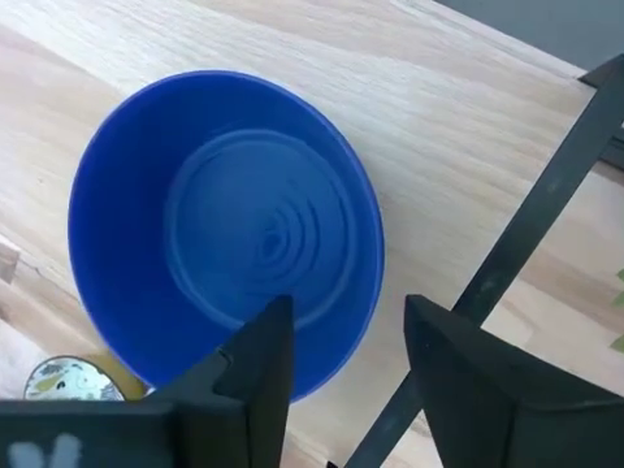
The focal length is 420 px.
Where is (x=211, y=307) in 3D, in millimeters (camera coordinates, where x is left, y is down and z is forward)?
(38, 28, 160)

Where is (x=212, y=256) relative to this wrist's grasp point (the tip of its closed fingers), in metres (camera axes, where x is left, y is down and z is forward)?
(0.047, -0.011, 0.049)

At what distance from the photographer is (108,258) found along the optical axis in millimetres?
146

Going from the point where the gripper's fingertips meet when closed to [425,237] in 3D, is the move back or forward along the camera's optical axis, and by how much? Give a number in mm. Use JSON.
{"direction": "forward", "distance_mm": 55}

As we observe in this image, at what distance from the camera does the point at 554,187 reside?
132 millimetres

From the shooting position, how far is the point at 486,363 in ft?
0.23

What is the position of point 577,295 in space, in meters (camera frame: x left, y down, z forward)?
(-0.180, 0.042, 0.286)

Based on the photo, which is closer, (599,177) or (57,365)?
(599,177)

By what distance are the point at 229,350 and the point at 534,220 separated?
0.352 feet

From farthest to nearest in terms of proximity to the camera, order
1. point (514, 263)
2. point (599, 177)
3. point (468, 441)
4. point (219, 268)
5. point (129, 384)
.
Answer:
point (129, 384) > point (599, 177) > point (219, 268) > point (514, 263) > point (468, 441)

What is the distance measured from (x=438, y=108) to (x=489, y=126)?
19mm

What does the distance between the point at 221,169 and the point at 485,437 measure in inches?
4.63

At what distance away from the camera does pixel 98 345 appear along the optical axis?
416mm

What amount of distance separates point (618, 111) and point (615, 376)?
0.780 ft

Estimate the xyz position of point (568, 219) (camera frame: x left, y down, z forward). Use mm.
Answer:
(-172, -10, 284)

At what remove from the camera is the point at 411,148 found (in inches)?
6.36

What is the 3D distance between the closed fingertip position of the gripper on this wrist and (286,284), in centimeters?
4.8

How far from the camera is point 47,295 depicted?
0.43 metres

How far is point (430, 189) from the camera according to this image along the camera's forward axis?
0.16 meters

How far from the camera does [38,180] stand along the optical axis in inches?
8.69

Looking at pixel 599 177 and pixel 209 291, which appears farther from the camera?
pixel 599 177

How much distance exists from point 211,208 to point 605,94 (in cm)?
13.2

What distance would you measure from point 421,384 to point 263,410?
0.134 feet

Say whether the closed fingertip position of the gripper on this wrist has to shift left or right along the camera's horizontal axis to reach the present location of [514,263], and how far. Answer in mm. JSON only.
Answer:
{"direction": "right", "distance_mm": 56}

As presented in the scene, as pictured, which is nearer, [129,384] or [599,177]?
[599,177]

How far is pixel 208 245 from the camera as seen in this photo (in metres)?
0.16

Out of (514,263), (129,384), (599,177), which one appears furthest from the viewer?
(129,384)
